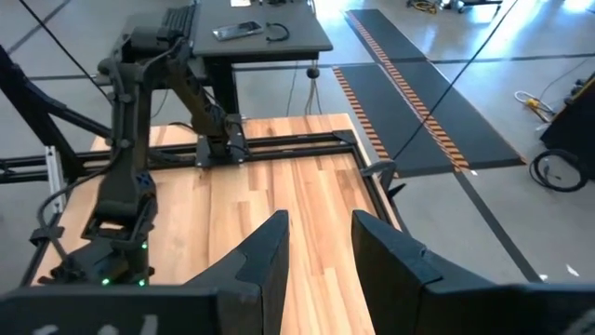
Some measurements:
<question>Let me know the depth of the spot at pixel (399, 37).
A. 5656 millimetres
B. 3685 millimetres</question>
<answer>B</answer>
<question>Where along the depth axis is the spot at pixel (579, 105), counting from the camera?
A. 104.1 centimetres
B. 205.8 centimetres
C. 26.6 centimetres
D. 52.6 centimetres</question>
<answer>B</answer>
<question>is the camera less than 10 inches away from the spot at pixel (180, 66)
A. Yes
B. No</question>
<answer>B</answer>
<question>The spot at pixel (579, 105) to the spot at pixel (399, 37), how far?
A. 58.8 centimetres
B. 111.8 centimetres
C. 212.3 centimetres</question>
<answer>C</answer>
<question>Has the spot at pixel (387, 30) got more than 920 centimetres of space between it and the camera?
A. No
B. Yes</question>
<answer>A</answer>
